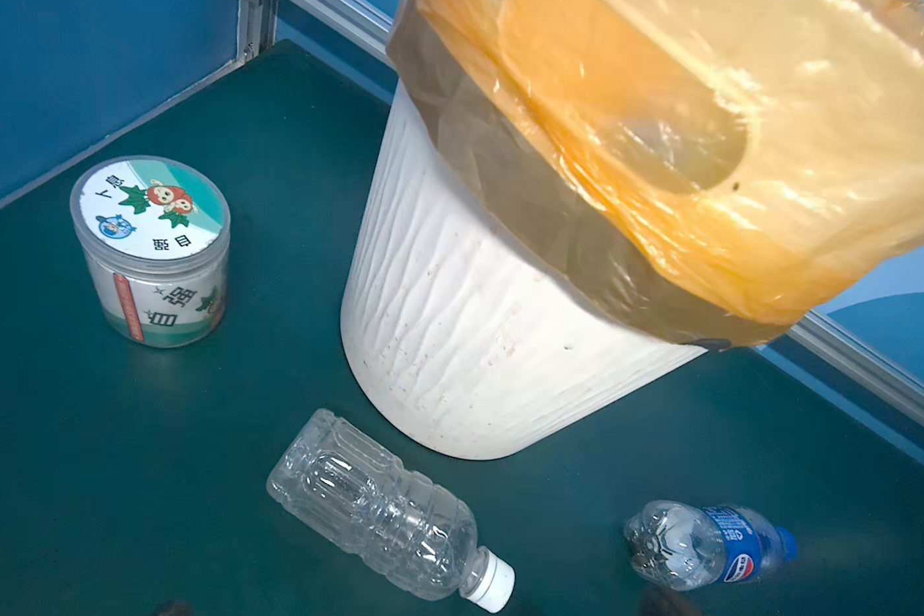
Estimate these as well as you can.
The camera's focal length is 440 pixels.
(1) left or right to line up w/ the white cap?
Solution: right
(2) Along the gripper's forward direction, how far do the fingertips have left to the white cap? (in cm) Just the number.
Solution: 11.7
